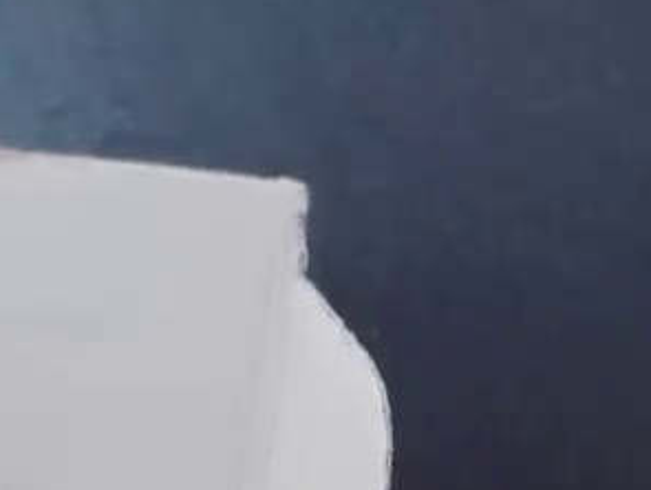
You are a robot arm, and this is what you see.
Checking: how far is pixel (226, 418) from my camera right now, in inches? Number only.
9.1

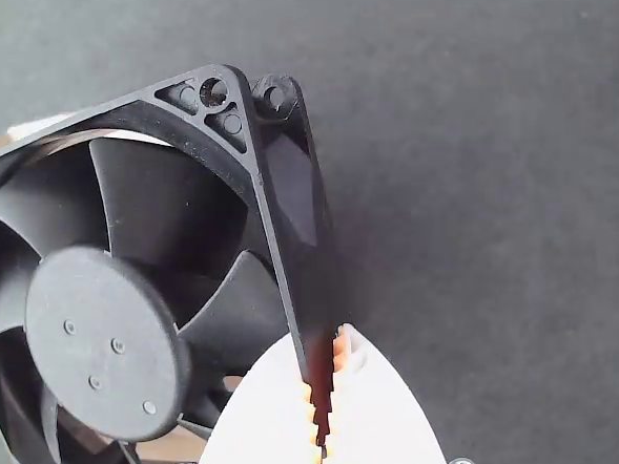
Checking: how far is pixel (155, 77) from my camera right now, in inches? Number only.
18.6

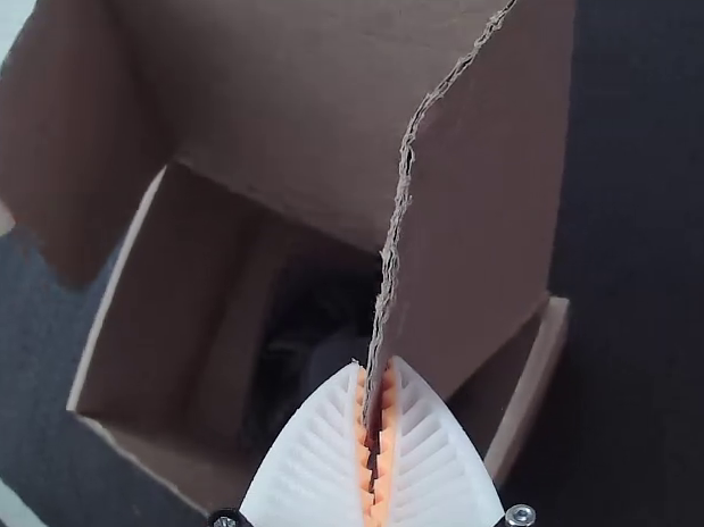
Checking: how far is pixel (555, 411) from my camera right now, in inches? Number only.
10.4

